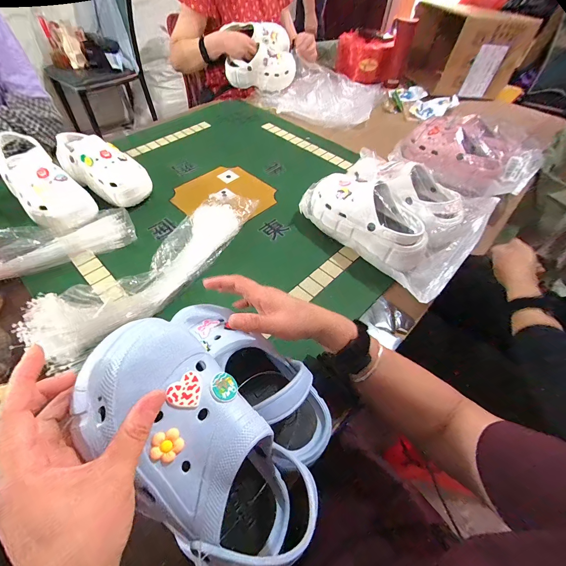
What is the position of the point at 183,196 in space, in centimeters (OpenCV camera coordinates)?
(-24.2, -21.1, 67.4)

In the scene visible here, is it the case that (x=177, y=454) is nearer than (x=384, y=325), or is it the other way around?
(x=177, y=454)

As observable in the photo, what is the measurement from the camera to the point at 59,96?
1945 millimetres

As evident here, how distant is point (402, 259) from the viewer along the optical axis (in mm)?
506

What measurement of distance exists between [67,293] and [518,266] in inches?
30.12

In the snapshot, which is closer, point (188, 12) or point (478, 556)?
point (478, 556)

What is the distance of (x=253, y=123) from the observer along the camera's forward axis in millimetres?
904

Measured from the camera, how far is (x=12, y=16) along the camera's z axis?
1.64m

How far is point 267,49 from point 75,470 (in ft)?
3.96

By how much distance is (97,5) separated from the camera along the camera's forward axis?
66.87 inches

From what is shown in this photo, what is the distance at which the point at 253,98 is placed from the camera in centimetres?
102.0

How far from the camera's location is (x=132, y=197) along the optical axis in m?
0.62

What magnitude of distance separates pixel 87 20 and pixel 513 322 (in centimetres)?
268.6

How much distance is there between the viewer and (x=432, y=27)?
1106 millimetres

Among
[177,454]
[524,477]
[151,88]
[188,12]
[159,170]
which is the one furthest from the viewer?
[151,88]

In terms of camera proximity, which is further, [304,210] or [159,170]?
[159,170]

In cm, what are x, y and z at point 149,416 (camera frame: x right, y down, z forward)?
(-9.6, 9.5, 19.9)

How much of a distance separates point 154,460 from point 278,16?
4.722 ft

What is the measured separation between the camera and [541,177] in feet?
2.45

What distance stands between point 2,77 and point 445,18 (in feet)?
4.60

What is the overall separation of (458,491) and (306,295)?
1.091 feet

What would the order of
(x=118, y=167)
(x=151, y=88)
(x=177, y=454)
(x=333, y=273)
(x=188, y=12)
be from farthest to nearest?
(x=151, y=88) → (x=188, y=12) → (x=118, y=167) → (x=333, y=273) → (x=177, y=454)

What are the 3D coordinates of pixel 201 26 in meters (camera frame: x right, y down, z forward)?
(-0.284, -0.894, 0.964)
